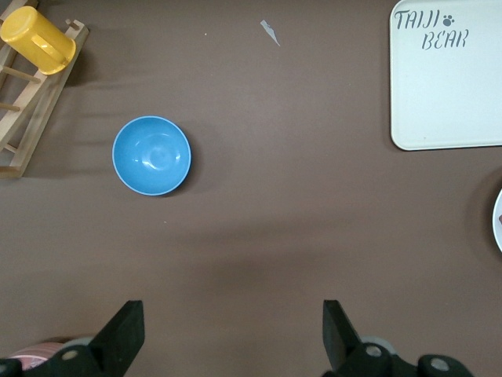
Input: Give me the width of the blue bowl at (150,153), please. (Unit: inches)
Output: Approx. 5.3 in.
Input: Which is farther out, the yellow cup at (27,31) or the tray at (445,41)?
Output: The tray.
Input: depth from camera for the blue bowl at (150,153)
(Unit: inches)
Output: Approx. 21.6 in.
